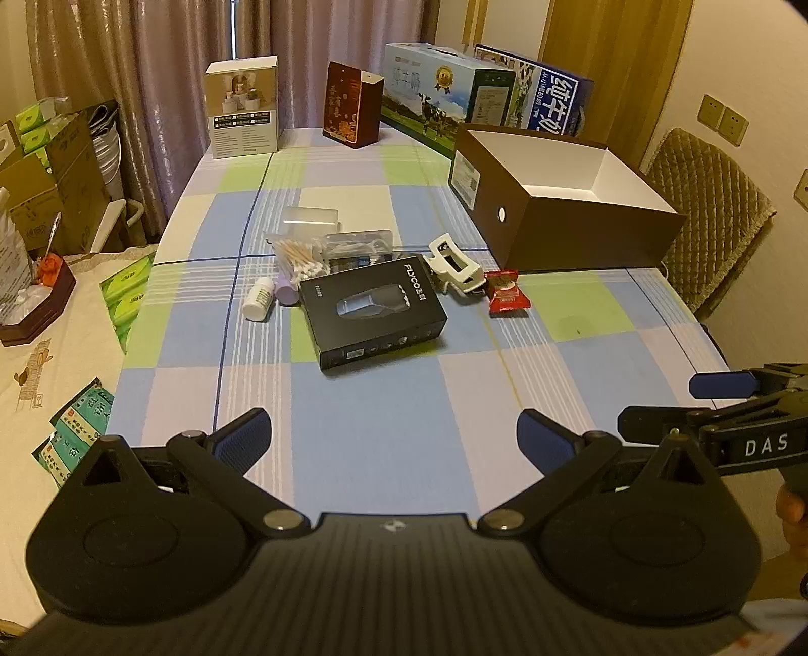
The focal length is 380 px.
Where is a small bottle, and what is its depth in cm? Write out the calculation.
Position in the image: (259, 298)
Edge pixels: (249, 320), (270, 278)
Apparent span = sqrt((270 - 249)^2 + (320 - 278)^2) = 47 px
True span ≈ 5.1 cm
Distance from the camera = focal length * true span / apparent span = 380 * 5.1 / 47 = 41.2 cm
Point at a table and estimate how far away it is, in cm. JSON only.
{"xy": [354, 404], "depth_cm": 33.9}
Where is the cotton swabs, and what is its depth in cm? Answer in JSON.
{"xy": [298, 260], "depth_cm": 39.6}
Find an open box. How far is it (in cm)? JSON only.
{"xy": [566, 202], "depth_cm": 41.2}
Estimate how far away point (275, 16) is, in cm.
105.0
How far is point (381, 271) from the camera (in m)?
0.369
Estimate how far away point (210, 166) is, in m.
0.613
